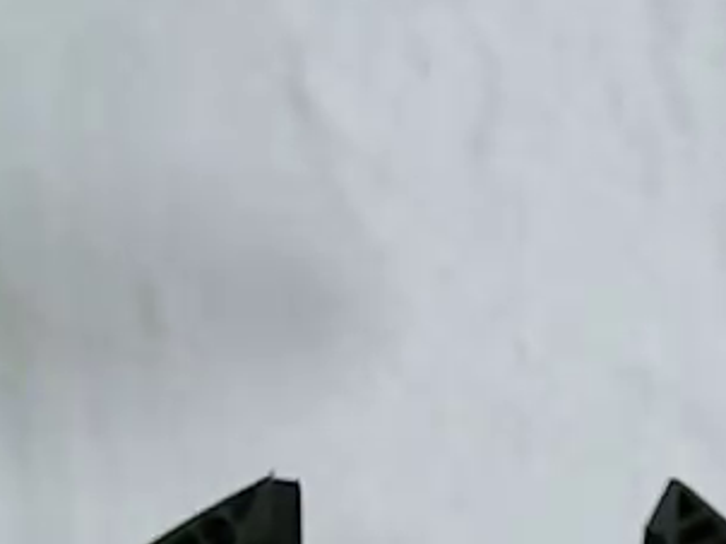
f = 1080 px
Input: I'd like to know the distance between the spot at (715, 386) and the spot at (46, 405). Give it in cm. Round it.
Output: 11 cm
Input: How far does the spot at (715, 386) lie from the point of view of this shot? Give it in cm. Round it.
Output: 17 cm
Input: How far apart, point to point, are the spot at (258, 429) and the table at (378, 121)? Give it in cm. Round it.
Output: 5 cm
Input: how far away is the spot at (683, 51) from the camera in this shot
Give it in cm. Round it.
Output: 17 cm
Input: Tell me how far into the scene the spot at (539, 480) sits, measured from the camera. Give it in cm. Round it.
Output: 18 cm
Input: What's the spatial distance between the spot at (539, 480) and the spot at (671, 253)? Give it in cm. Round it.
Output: 4 cm
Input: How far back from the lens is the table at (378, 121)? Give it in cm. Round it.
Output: 18 cm
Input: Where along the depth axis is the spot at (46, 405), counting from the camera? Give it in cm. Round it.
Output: 18 cm
